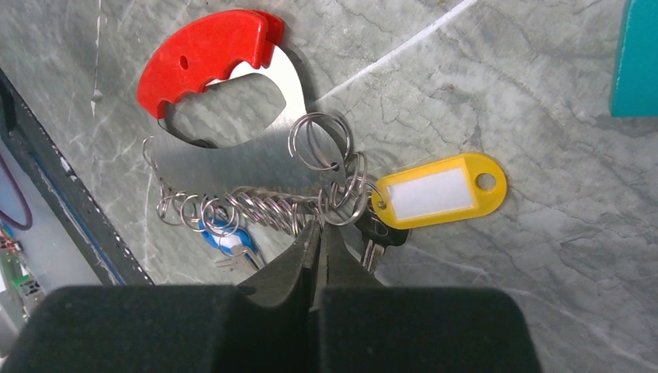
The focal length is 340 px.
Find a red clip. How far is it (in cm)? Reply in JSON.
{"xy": [233, 36], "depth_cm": 13.9}
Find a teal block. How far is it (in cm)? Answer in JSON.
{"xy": [634, 97], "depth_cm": 7.4}
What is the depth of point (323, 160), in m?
0.143
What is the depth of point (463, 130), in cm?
10.9
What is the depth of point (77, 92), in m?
0.272
